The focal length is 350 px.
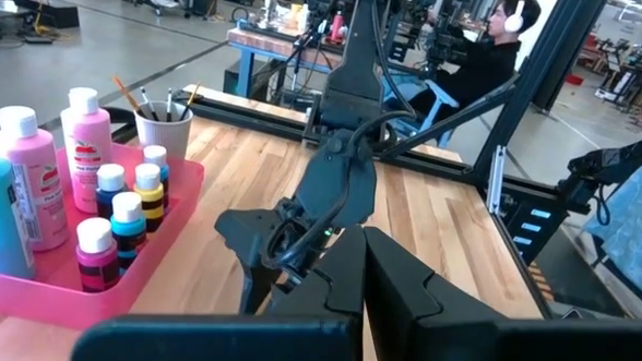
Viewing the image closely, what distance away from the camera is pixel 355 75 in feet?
1.22

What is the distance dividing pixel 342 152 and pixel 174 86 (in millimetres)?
3283

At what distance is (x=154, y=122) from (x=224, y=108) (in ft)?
1.17

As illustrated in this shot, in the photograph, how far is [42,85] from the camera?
2675mm

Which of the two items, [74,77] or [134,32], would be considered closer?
[74,77]

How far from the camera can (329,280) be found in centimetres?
7.1

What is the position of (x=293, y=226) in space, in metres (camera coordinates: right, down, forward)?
(-0.024, 0.040, 0.311)

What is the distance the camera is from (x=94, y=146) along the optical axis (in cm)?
43.6

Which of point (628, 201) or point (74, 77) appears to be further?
point (74, 77)

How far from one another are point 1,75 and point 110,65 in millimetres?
816

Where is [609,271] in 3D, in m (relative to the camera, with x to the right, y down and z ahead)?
(1.799, 0.564, 2.123)

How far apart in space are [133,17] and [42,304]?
561.4 centimetres

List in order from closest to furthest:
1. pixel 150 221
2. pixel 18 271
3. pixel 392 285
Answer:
pixel 392 285 → pixel 18 271 → pixel 150 221

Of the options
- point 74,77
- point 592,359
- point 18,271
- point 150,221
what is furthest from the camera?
point 74,77

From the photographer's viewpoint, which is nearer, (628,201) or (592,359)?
(592,359)

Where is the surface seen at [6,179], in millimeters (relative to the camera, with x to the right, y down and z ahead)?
(-280, -1, 318)

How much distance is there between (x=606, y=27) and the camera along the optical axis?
5.21 metres

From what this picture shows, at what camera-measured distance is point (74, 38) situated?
3718mm

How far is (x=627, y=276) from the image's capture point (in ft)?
6.58

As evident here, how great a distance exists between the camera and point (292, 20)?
7.038ft

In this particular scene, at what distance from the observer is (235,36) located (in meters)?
1.74

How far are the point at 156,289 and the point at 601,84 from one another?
691.9 cm

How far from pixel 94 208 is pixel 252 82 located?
5.415ft
